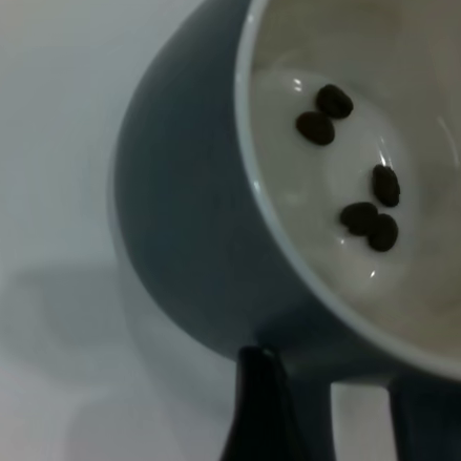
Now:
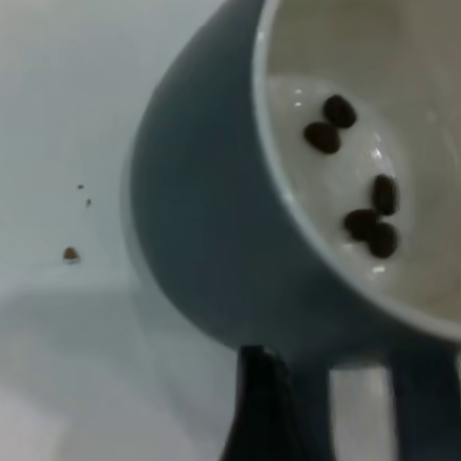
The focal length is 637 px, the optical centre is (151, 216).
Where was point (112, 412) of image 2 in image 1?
out of view
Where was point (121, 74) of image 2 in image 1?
out of view
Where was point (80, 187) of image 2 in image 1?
out of view
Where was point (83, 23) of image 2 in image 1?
out of view
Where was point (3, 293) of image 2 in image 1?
out of view
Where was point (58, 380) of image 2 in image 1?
out of view
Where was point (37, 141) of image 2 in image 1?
out of view
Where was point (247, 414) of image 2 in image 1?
on the gripper
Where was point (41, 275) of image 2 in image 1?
out of view
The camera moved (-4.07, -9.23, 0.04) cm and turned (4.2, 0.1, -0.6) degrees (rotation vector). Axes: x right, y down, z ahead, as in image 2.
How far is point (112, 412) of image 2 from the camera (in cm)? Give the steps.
Same point in image 1: out of view, so can't triangulate
Estimated depth ≈ 17.4 cm
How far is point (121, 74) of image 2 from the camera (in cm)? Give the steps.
Same point in image 1: out of view, so can't triangulate
Estimated depth ≈ 18.6 cm
